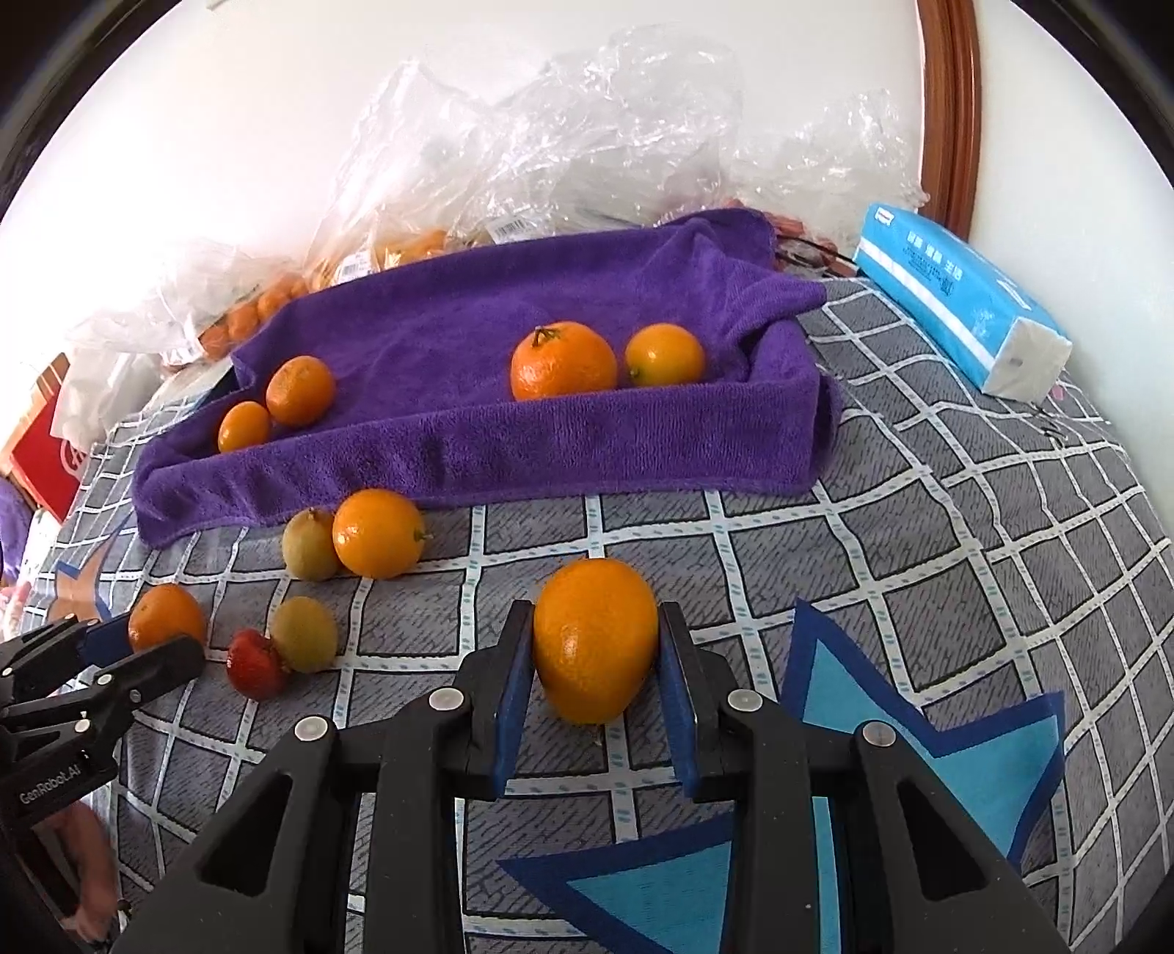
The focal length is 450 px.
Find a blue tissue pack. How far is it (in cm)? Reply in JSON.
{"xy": [902, 263], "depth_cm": 21.6}
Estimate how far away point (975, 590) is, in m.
0.105
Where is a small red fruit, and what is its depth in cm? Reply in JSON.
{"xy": [254, 667], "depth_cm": 10.8}
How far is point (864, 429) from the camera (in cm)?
15.9
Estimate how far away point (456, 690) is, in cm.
7.8
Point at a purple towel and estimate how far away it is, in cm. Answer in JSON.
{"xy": [425, 419], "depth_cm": 14.6}
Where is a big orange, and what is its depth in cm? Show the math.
Position in the image: (596, 627)
Edge pixels: (533, 641), (657, 641)
Span in pixels = 657 - 533 = 124 px
Actual span ~ 2.9 cm
Depth = focal length * actual span / span in pixels = 450 * 2.9 / 124 = 10.5 cm
